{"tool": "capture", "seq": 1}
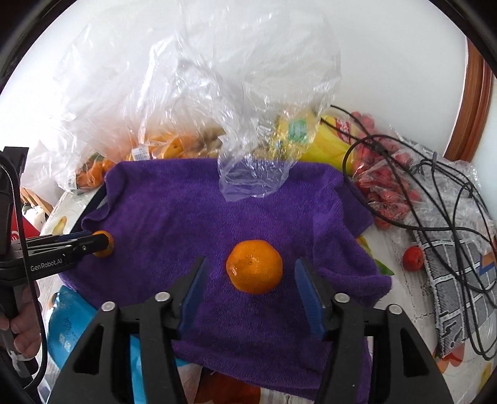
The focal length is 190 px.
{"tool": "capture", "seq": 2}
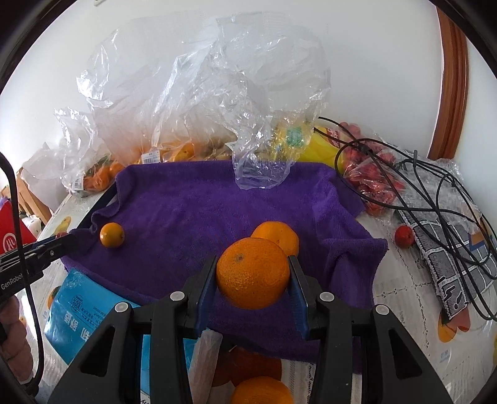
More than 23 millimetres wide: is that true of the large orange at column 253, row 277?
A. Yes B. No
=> A
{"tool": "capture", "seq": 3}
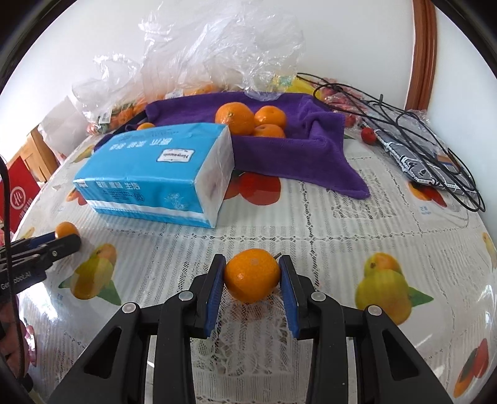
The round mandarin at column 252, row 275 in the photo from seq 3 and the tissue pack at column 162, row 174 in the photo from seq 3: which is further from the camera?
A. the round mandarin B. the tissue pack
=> B
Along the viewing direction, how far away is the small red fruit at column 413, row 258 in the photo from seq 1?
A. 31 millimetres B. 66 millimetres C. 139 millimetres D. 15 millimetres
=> C
